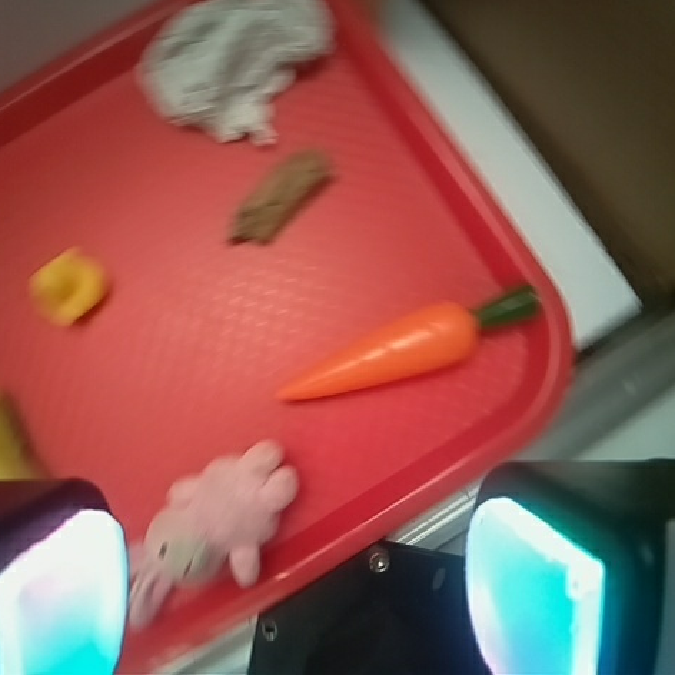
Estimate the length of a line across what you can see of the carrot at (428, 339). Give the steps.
Physical size ≈ 12.7 cm
Opposite edges: (281, 399), (536, 297)
Apparent size = √((536 - 281)² + (399 - 297)²) = 275 px
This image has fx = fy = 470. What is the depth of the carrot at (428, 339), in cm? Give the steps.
Depth = focal length · physical size / apparent size = 470 · 12.7 / 275 = 21.7 cm
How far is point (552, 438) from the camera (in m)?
0.221
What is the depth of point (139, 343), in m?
0.242
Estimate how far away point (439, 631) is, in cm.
19.6
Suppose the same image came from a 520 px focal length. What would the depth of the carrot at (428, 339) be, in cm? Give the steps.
Depth = focal length · physical size / apparent size = 520 · 12.7 / 275 = 24.0 cm
